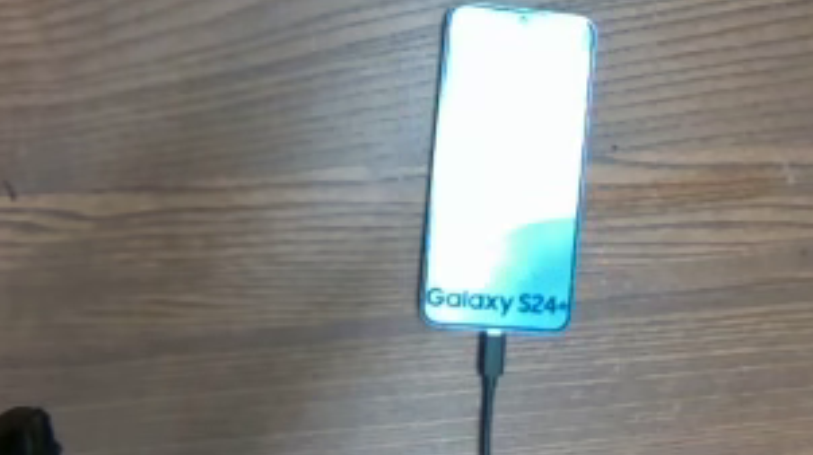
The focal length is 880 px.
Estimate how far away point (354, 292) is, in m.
0.425
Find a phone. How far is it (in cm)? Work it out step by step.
Position in the image: (518, 52)
Opposite edges: (494, 328), (521, 9)
Size in pixels = sqrt((521 - 494)^2 + (328 - 9)^2) = 320 px
Actual size ≈ 15.8 cm
Depth = focal length * actual size / size in pixels = 880 * 15.8 / 320 = 43.5 cm
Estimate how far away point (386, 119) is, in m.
0.430
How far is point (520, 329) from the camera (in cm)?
43.1
